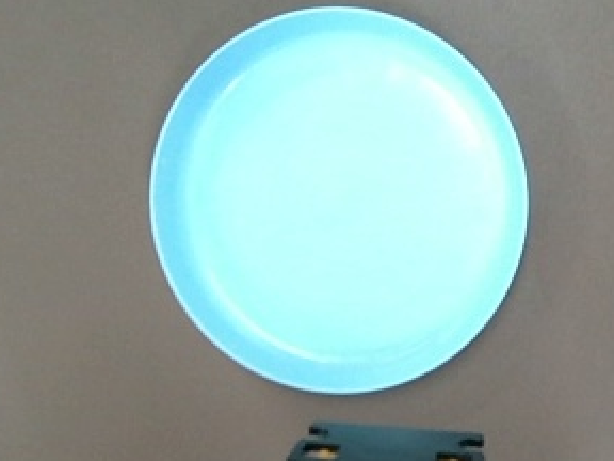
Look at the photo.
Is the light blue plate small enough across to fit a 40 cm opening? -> yes
